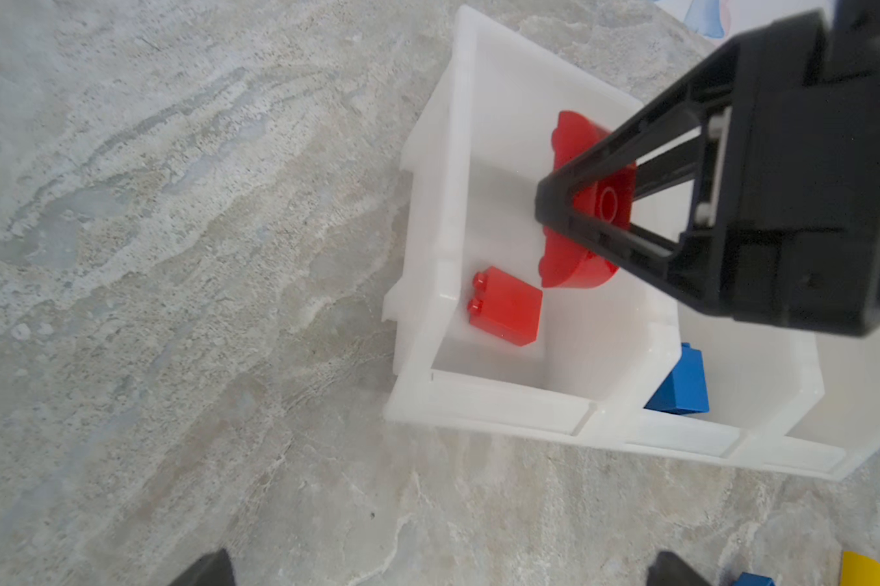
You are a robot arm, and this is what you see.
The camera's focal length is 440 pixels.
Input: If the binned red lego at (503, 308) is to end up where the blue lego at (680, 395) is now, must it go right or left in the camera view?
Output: right
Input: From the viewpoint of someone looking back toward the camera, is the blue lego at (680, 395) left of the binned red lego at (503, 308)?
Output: yes
